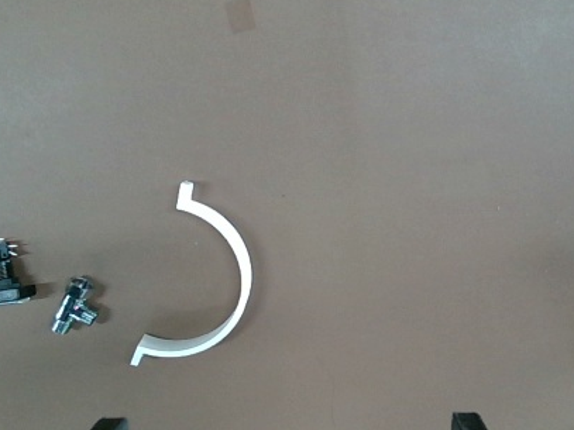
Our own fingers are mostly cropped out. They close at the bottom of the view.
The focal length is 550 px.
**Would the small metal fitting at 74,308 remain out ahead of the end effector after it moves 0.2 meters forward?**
Yes

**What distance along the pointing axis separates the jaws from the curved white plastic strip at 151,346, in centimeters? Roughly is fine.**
38 centimeters

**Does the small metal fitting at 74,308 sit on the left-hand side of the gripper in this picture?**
Yes

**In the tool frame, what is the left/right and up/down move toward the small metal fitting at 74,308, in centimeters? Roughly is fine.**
Left by 24 centimeters, down by 6 centimeters

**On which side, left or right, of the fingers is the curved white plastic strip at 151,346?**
Left

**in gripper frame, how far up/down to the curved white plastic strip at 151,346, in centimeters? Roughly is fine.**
Down by 10 centimeters

